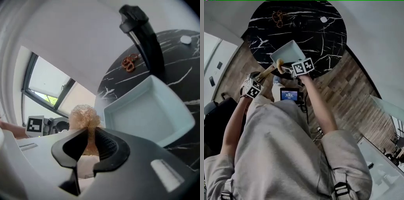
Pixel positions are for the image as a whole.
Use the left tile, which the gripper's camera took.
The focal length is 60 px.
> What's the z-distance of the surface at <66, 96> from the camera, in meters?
1.112 meters
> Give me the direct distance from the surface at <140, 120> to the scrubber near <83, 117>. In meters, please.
0.148 meters
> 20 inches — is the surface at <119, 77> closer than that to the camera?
Yes
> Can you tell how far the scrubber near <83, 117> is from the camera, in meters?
0.110 meters
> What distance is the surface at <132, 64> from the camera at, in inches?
10.8 inches
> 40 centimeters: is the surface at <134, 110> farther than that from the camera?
No
